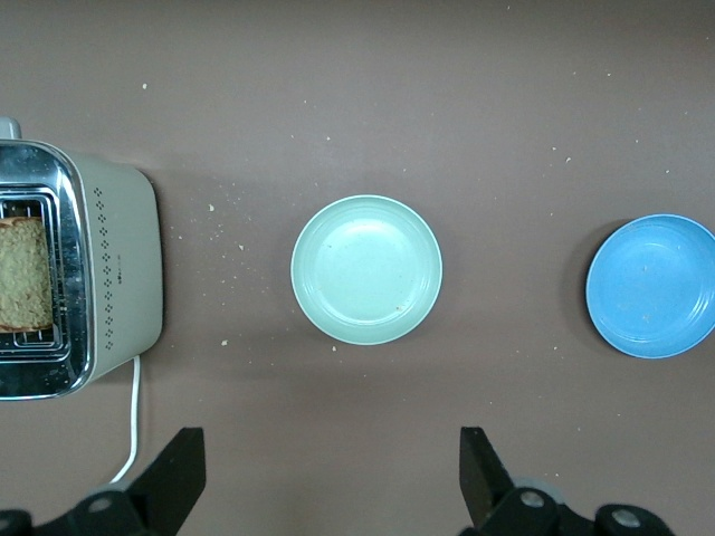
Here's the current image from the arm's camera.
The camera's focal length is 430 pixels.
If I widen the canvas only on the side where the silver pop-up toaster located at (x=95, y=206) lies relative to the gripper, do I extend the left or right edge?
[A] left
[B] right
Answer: A
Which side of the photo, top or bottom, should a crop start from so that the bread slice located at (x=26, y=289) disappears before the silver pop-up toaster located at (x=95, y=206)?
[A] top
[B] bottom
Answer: B
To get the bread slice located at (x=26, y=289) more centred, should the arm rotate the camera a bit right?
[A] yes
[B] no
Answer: B
